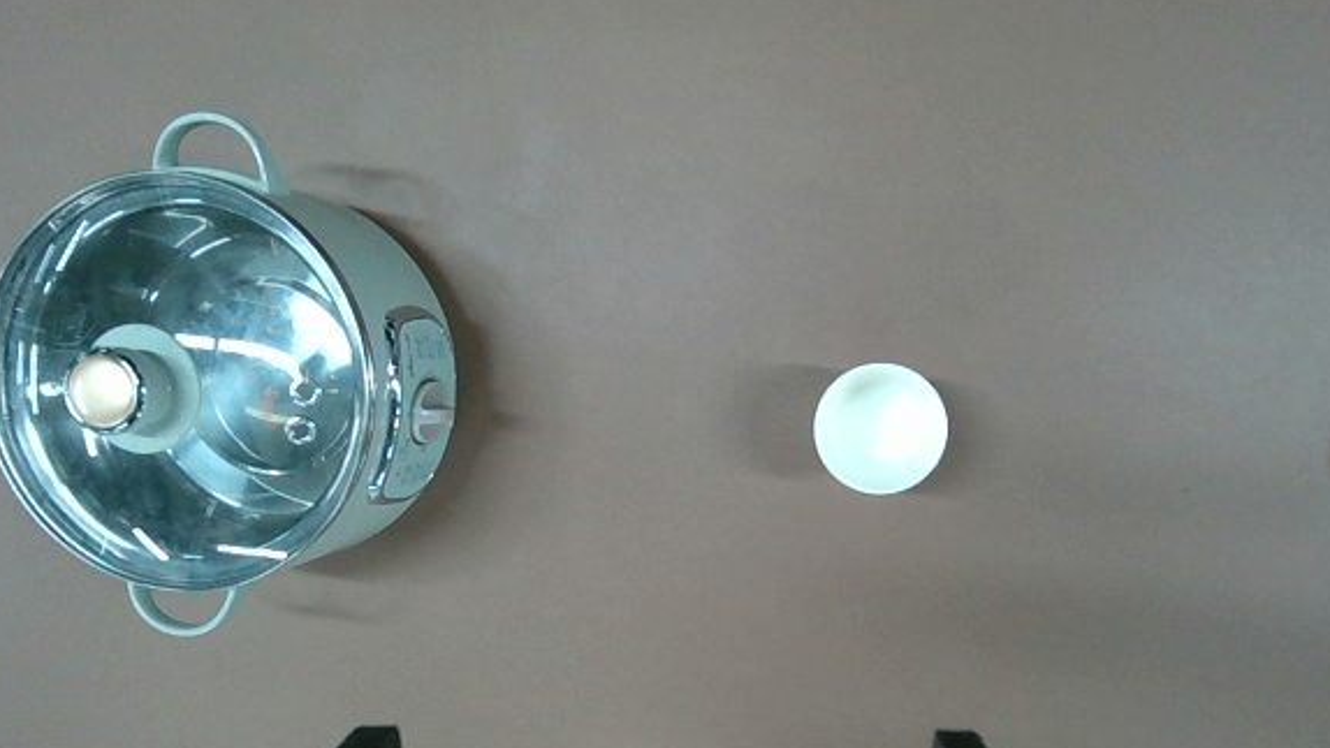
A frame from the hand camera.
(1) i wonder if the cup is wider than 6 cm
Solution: Yes.
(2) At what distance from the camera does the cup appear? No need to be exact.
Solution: ~54 cm.
